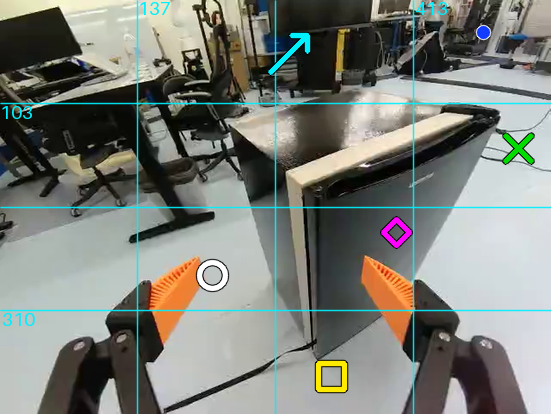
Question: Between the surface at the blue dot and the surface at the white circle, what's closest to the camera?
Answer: the surface at the white circle

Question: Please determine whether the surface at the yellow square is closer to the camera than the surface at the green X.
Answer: yes

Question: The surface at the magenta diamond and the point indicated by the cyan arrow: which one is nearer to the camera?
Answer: the surface at the magenta diamond

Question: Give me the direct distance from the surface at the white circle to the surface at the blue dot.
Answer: 927.7 cm

